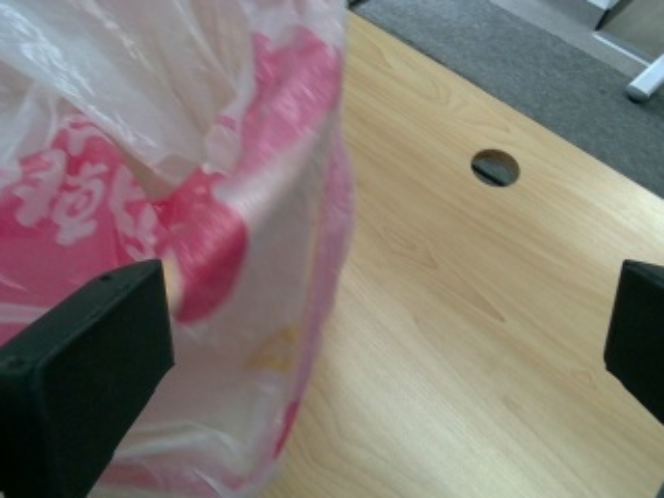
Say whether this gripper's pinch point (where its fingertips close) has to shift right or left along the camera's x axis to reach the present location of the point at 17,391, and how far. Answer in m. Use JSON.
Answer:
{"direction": "left", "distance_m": 0.050}

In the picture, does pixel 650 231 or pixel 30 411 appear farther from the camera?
pixel 650 231

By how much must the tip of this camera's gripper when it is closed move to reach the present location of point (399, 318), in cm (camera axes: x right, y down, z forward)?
(4.4, 5.2, 26.4)

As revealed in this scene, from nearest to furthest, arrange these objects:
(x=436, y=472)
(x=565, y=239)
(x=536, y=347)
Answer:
(x=436, y=472) < (x=536, y=347) < (x=565, y=239)

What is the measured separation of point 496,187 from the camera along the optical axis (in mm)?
441

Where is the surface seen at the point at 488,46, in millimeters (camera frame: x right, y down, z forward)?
(527, -680, 1494)

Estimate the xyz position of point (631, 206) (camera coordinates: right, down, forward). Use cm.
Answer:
(29.2, -4.1, 42.8)

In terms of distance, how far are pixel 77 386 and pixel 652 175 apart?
151.4 centimetres

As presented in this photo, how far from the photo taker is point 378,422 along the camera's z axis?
0.34 meters

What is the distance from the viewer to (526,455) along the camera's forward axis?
323mm

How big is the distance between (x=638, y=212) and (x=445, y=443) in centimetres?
29.4

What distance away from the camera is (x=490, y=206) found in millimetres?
430

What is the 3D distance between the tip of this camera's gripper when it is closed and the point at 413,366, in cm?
26.4

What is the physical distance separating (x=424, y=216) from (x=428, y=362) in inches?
5.45

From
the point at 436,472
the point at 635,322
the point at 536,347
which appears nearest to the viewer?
the point at 635,322

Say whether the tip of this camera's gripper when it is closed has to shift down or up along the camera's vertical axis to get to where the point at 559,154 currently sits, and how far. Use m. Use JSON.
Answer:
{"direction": "up", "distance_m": 0.105}

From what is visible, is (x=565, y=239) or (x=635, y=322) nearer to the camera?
(x=635, y=322)

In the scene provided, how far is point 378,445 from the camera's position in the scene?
1.078 feet

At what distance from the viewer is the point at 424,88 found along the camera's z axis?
50.9 cm

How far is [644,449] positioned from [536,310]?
0.405ft

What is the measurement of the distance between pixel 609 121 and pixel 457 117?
1.12 metres

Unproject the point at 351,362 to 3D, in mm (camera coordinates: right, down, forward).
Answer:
(16, 90, 359)

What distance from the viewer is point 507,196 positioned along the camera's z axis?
1.432 feet

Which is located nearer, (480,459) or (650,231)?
(480,459)

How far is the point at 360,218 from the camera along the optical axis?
42.5 cm

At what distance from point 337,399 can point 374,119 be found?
29.5 centimetres

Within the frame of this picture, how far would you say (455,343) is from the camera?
364mm
